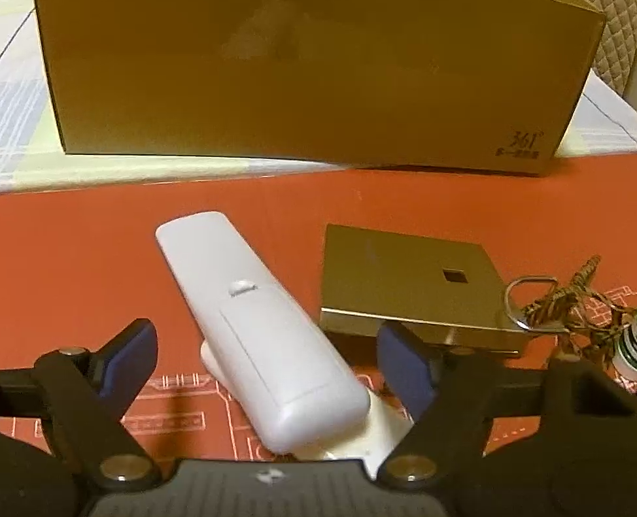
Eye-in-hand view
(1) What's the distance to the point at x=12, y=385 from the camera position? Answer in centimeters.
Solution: roughly 8.3cm
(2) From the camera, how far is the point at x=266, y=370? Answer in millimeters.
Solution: roughly 158mm
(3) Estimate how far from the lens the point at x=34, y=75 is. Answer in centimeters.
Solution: roughly 33.5cm
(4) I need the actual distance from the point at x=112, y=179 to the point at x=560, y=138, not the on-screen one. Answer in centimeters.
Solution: roughly 29.5cm
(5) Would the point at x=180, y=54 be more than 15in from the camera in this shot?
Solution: no
